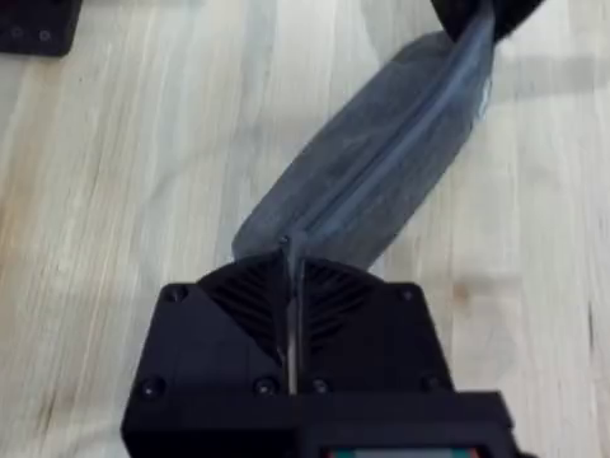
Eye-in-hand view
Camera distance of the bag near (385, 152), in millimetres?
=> 230 millimetres
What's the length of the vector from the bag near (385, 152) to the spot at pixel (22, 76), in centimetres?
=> 27.9 centimetres
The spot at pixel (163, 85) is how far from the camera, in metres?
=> 0.338 metres
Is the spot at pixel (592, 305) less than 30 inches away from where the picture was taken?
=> yes
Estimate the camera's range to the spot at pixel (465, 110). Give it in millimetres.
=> 257 millimetres
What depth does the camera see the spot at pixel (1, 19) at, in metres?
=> 0.330 metres
